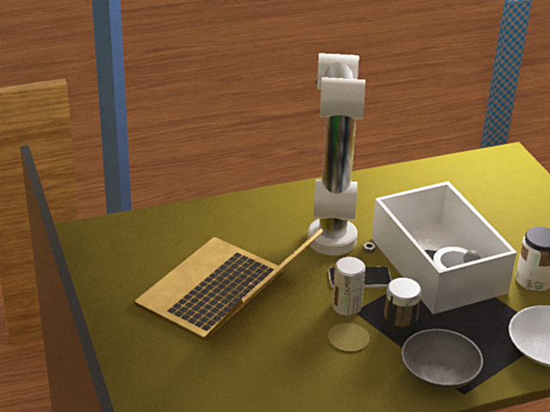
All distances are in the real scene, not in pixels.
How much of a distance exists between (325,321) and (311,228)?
0.979 ft

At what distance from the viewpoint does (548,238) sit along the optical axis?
8.362 ft

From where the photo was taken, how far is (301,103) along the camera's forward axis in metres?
5.103

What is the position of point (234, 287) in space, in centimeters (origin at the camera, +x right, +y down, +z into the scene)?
(-9.3, 18.7, 255.5)

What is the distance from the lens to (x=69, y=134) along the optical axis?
337.0 cm

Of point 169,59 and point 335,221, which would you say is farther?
point 169,59

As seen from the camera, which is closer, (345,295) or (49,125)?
(345,295)

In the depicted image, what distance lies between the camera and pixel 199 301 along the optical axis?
2.513m

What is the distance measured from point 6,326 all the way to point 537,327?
2.016 m

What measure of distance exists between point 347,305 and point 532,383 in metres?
0.428

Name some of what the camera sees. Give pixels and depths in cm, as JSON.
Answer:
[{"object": "laptop", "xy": [211, 287], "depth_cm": 255.5}, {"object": "bowl", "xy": [442, 359], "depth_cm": 239.7}]

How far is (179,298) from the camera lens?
252.2 centimetres

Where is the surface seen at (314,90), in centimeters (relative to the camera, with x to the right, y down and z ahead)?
(18.1, -53.5, 520.2)

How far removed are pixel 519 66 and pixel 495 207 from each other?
1758mm

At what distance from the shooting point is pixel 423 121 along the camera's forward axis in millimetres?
5008

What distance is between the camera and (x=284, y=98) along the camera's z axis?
513.6 centimetres

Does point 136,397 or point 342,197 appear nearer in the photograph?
point 136,397

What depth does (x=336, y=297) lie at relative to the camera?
2.488m
